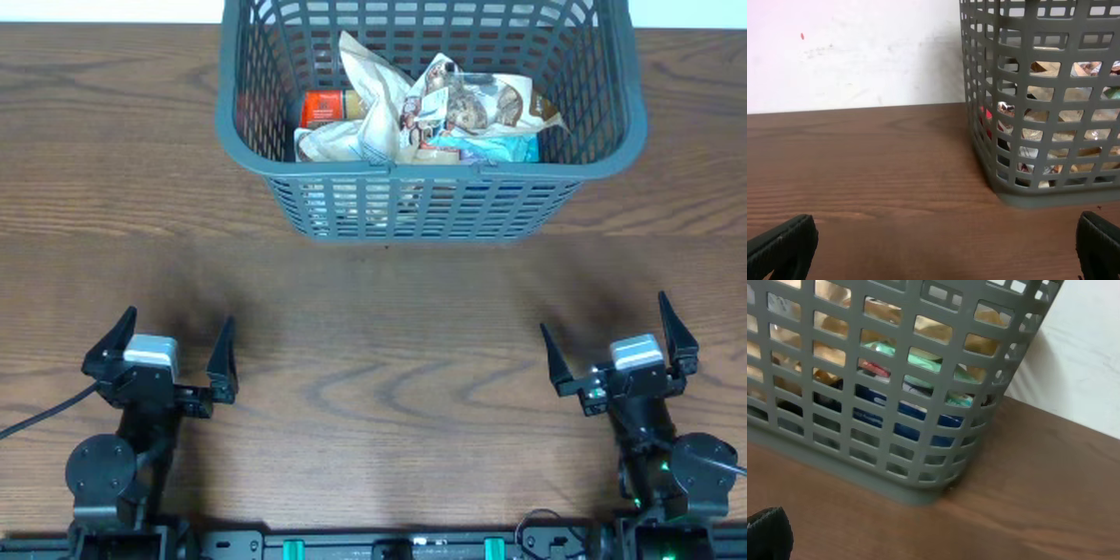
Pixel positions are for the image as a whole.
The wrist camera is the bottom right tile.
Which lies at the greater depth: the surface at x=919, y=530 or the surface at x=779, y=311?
The surface at x=919, y=530.

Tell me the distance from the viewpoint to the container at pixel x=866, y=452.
Approx. 28.4 centimetres.

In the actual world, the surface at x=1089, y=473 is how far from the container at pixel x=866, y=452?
Approx. 34.3 centimetres.

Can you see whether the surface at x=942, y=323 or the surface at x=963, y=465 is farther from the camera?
The surface at x=963, y=465.

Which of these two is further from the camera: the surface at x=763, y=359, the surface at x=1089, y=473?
The surface at x=1089, y=473.

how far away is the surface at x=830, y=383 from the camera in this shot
Approx. 26.7 centimetres.

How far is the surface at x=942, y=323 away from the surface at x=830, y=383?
Approx. 11.8 centimetres.

